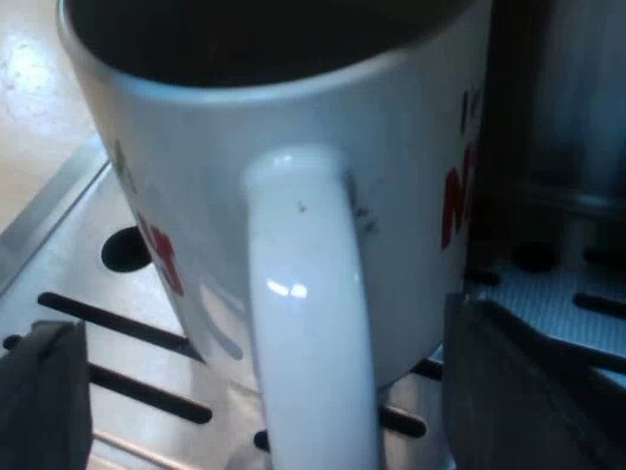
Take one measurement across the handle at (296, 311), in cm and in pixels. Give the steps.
True span ~ 1.5 cm
Endpoints: (253, 316), (365, 305)
Span in pixels = sqrt((365 - 253)**2 + (316 - 305)**2) = 113 px
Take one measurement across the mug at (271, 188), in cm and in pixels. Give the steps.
True span ~ 7.1 cm
Endpoints: (122, 185), (469, 194)
Span in pixels = sqrt((469 - 122)**2 + (194 - 185)**2) = 347 px
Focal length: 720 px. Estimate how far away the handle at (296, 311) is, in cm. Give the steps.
Depth = focal length * true span / span in pixels = 720 * 1.5 / 113 = 9.6 cm
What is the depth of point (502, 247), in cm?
19.8
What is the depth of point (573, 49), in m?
0.171
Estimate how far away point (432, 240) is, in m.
0.147
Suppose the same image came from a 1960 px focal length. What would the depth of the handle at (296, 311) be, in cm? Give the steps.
Depth = focal length * true span / span in pixels = 1960 * 1.5 / 113 = 26.0 cm
